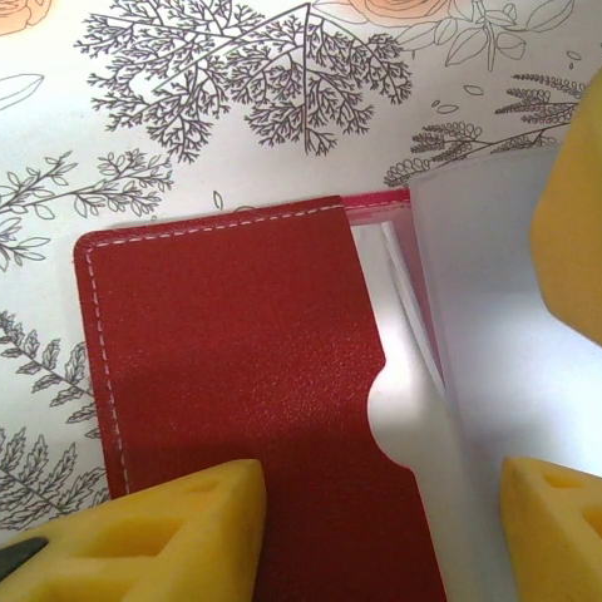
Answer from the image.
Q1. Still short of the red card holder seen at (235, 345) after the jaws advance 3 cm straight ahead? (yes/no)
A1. No

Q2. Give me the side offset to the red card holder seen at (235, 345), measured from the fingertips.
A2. It comes to 31 mm to the left.

